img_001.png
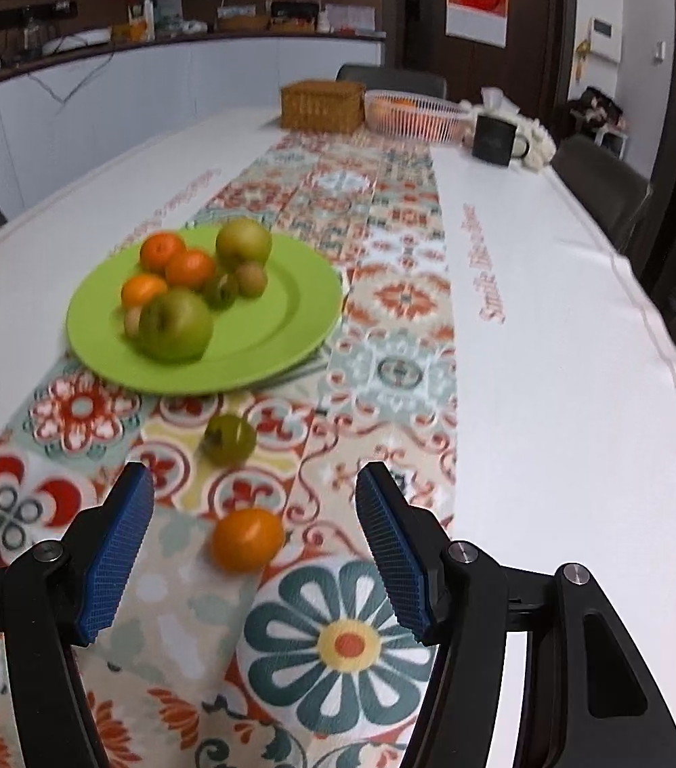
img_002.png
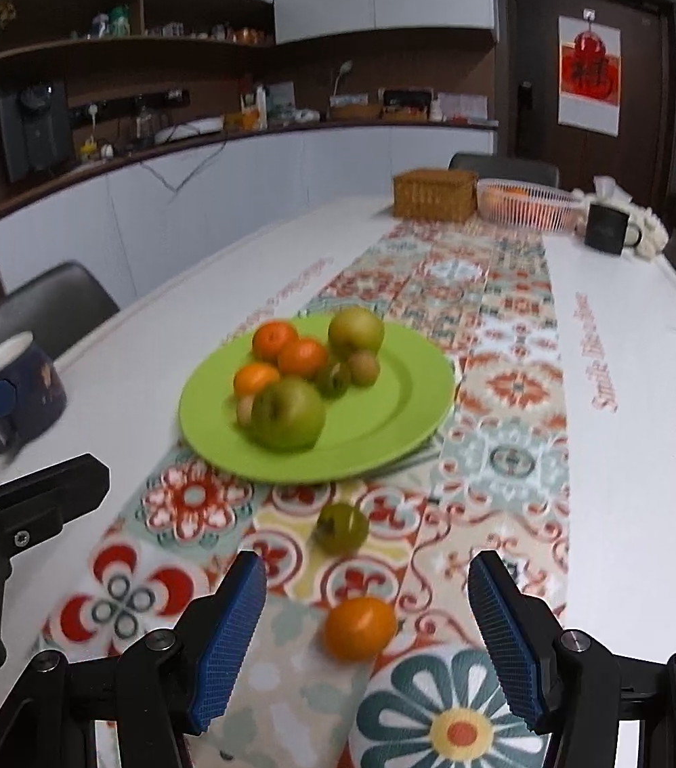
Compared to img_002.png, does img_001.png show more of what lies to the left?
no
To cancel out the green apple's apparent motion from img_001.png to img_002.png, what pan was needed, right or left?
right
